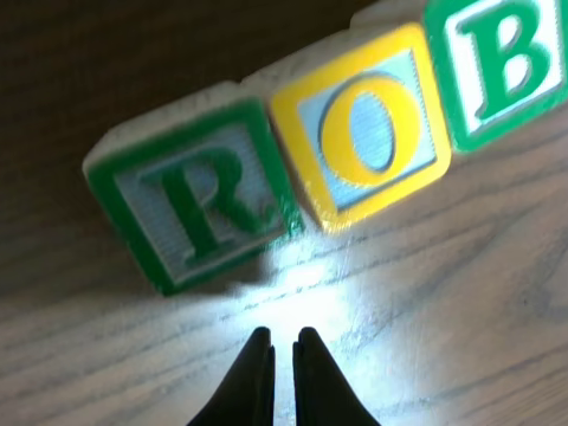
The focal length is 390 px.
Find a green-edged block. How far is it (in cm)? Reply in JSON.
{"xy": [503, 40], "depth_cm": 6.9}
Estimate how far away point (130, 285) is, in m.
0.100
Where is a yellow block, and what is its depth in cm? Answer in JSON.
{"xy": [357, 114], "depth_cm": 6.7}
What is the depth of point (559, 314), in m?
0.152
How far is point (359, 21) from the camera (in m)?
0.088
